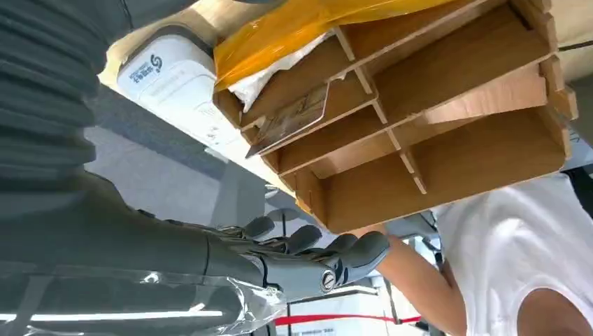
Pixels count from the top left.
Operator: Depth to the card seen at (289, 124), please.
(a) 0.120 metres
(b) 0.185 metres
(c) 0.285 metres
Robot: b
Operator: What is the true 3D distance from the card seen at (289, 124) to the spot at pixel (481, 67)?
(a) 0.064 metres
(b) 0.032 metres
(c) 0.016 metres
(d) 0.127 metres
Robot: d
Operator: Estimate the distance that separates the spot at pixel (426, 285) and the spot at pixel (449, 171).
(a) 0.307 metres
(b) 0.577 metres
Robot: b
Operator: Looking at this photo, what's the depth of the spot at pixel (539, 158)?
(a) 0.220 metres
(b) 0.113 metres
(c) 0.058 metres
(d) 0.427 metres
Robot: a
Operator: distance from camera to the spot at pixel (449, 171)?
(a) 0.121 metres
(b) 0.253 metres
Robot: b
Operator: As seen in the photo, which lies farther from the camera: the spot at pixel (426, 285) or the spot at pixel (481, 67)?
(a) the spot at pixel (481, 67)
(b) the spot at pixel (426, 285)
Robot: b
Operator: Between the spot at pixel (539, 158) and the spot at pixel (347, 180), how far is it?
(a) 0.104 metres
(b) 0.156 metres
Robot: b
